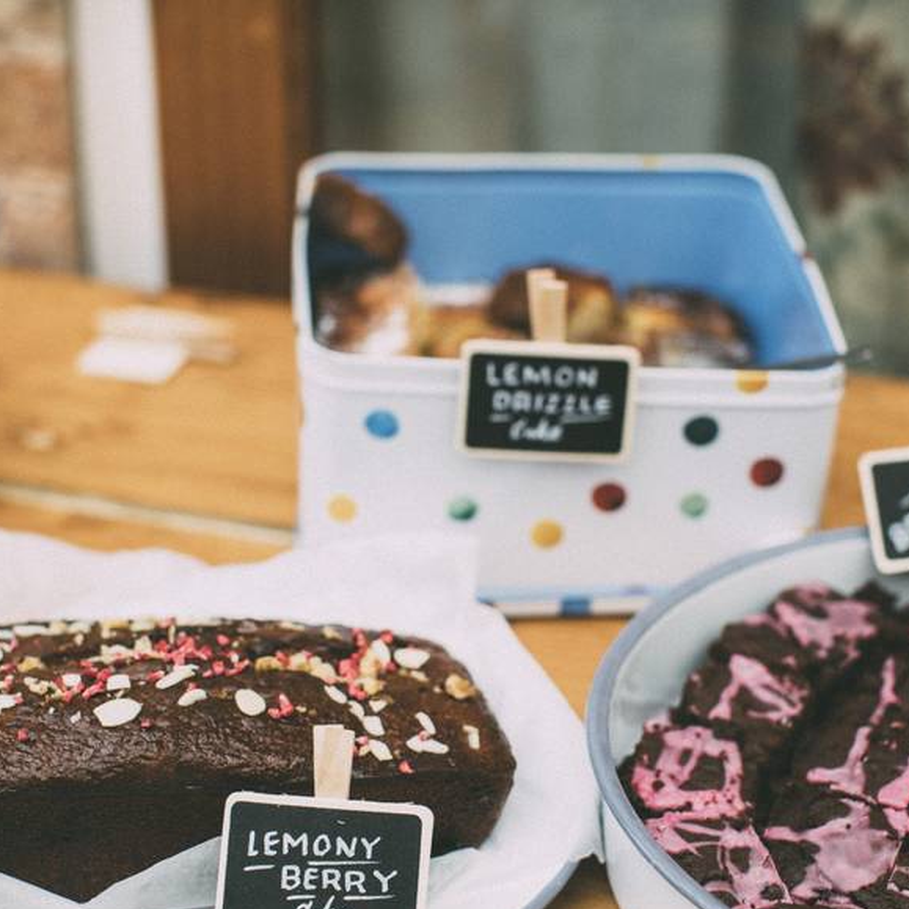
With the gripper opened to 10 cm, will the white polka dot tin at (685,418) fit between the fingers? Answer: No.
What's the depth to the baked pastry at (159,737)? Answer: Close to 88.9 cm.
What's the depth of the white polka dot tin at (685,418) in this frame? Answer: Its depth is about 101.6 cm.
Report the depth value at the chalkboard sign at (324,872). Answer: About 87.3 cm.
